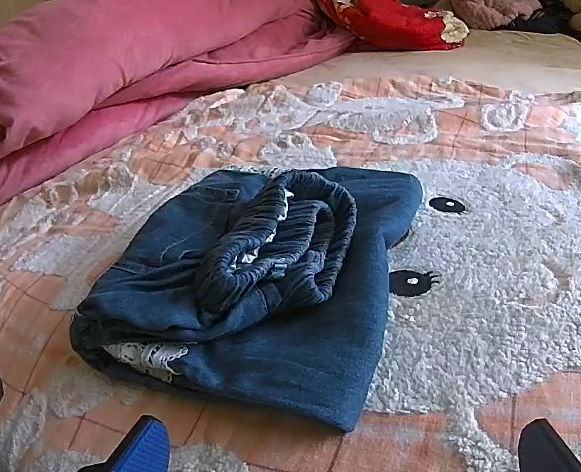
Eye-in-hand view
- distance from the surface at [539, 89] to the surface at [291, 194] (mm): 630
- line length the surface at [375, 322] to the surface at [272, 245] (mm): 74
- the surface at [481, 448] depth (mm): 168
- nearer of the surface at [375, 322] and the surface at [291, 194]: surface at [375, 322]
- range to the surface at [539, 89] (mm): 662
